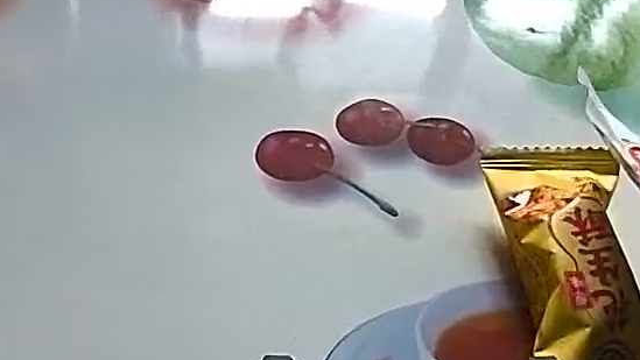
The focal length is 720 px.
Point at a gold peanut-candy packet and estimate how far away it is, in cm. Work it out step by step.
Pixel: (585, 305)
Opposite edges: (526, 302), (632, 274)
Span in the image = √((632 - 526)² + (302 - 274)²) = 110 px
Real span ≈ 2.6 cm
Distance from the camera = focal length × real span / span in the image = 720 × 2.6 / 110 = 17.0 cm
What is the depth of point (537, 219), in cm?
17.3
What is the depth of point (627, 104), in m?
0.229
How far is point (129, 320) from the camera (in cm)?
15.3
